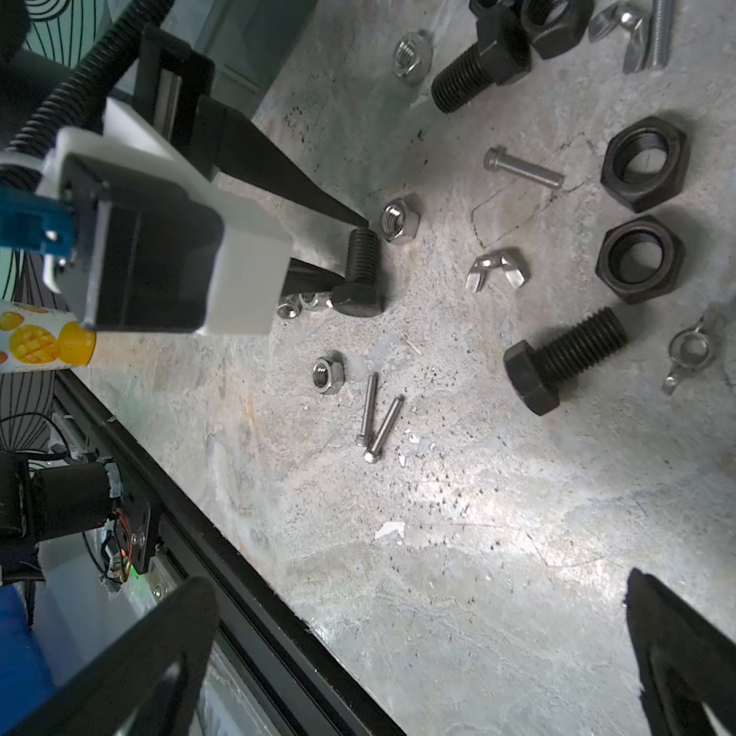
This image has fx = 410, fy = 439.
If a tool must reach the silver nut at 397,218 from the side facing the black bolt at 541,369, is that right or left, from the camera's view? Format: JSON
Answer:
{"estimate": "right"}
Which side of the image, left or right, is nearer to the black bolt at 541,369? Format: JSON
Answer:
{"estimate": "right"}
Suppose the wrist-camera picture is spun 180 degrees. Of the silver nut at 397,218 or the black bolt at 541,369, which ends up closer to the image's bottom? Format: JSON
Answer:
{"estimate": "the silver nut"}
